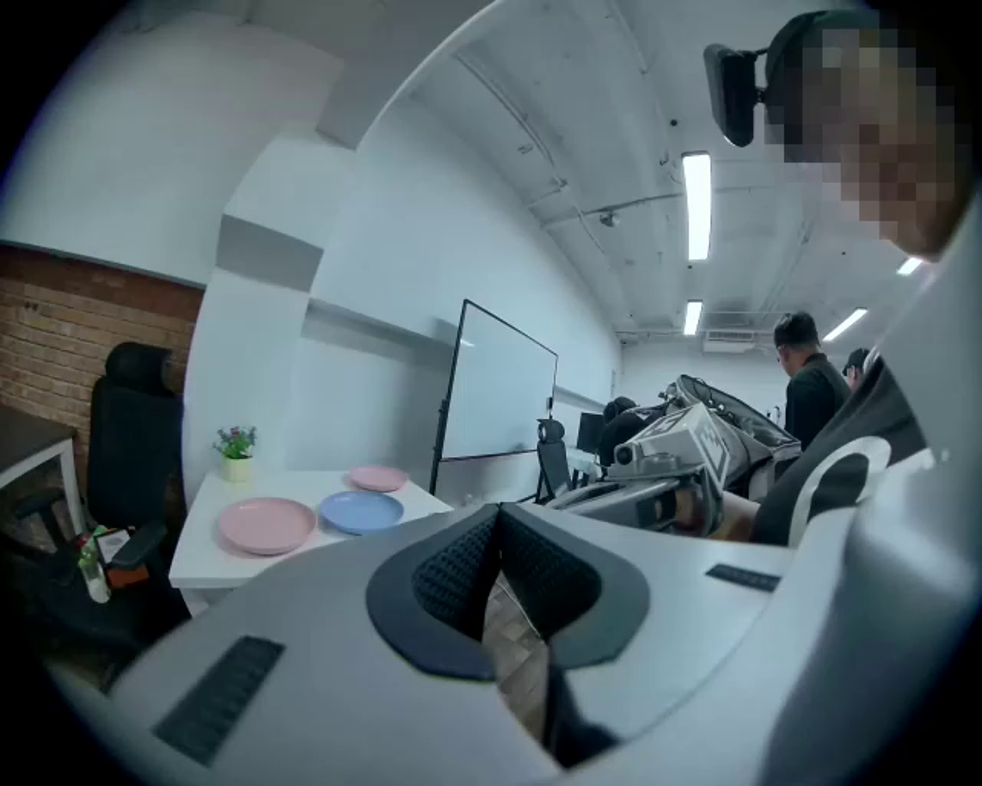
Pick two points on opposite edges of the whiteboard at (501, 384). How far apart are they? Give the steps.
True span ≈ 91.9 cm
Endpoints: (492, 455), (510, 326)
Apparent span = √((510 - 492)² + (455 - 326)²) = 130 px
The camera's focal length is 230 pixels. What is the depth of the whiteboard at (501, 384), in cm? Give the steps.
Depth = focal length × true span / apparent span = 230 × 91.9 / 130 = 162.6 cm
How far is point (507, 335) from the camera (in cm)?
160.6
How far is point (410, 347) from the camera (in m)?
1.369
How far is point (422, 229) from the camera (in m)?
1.187
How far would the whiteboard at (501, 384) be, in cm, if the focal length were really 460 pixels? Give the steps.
Depth = focal length × true span / apparent span = 460 × 91.9 / 130 = 325.2 cm
